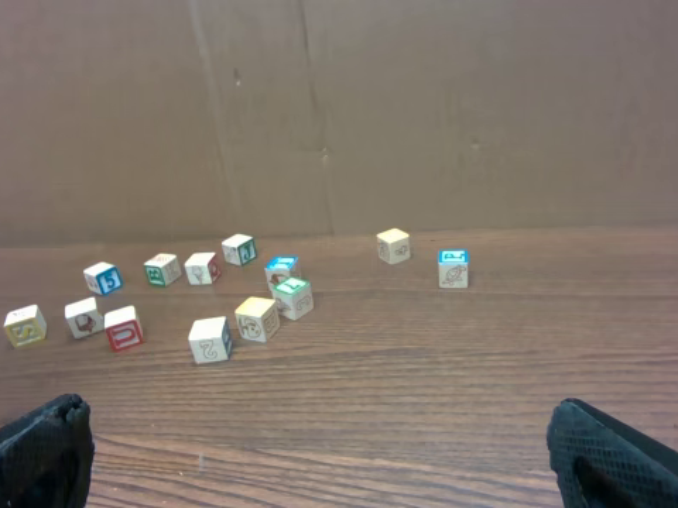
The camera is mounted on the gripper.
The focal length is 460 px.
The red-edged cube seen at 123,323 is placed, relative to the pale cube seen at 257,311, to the left in this shot.
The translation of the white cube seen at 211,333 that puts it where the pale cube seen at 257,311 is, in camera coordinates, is 1.5 inches to the right, 0.7 inches up and 0.9 inches forward.
